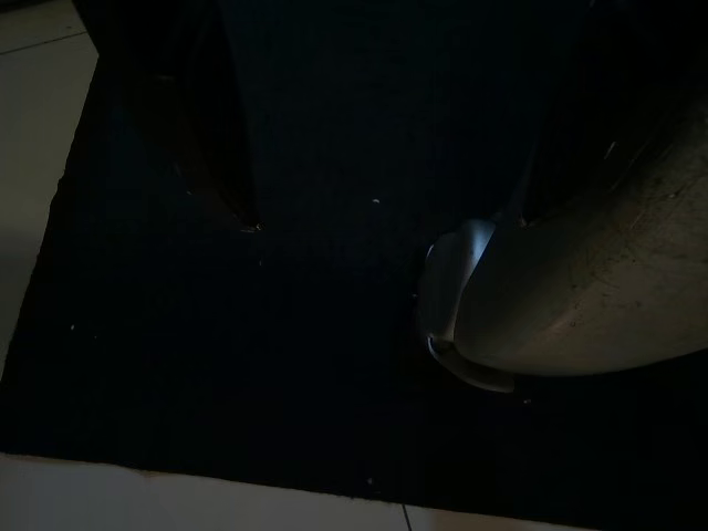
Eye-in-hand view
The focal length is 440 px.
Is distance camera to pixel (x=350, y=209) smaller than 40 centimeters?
nope

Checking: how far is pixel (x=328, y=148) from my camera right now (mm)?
672 millimeters

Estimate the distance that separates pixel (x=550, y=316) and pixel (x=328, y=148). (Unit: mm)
587 millimeters

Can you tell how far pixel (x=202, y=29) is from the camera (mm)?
75 millimeters

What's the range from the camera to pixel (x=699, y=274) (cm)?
9.2 centimeters

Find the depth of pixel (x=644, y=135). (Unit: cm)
7.7 centimeters

